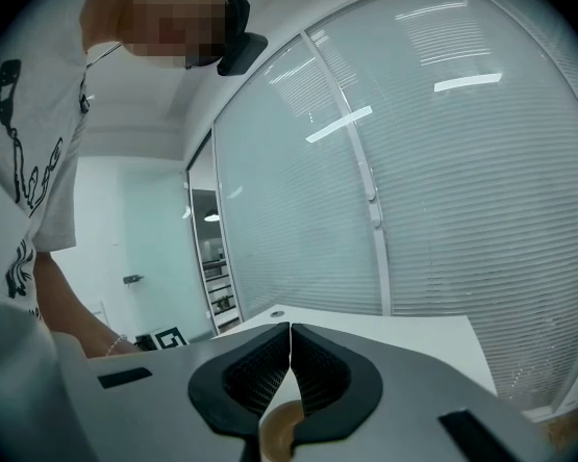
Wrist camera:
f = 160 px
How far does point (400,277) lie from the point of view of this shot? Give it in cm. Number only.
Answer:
48.5
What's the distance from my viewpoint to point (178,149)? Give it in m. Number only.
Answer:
1.801
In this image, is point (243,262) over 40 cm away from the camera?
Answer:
Yes.
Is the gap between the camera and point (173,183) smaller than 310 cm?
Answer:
Yes.
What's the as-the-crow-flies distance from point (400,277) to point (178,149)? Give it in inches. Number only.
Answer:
105.5
